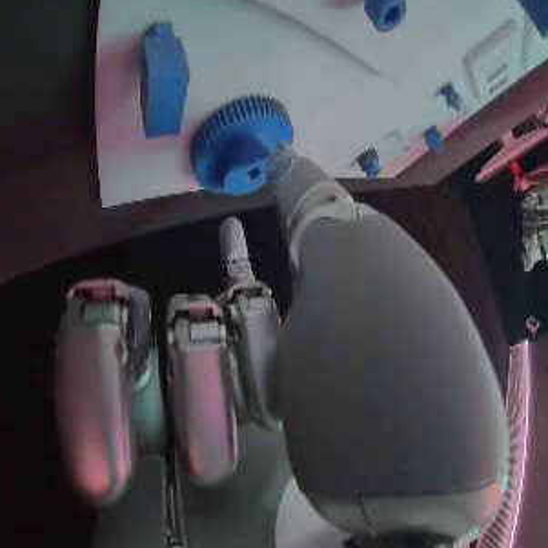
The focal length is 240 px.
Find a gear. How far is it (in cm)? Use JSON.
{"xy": [243, 144], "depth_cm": 11.4}
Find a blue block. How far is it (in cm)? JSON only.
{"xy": [161, 77], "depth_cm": 5.1}
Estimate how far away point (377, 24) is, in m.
0.064
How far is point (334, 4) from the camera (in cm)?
6.7
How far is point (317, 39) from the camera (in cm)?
9.1
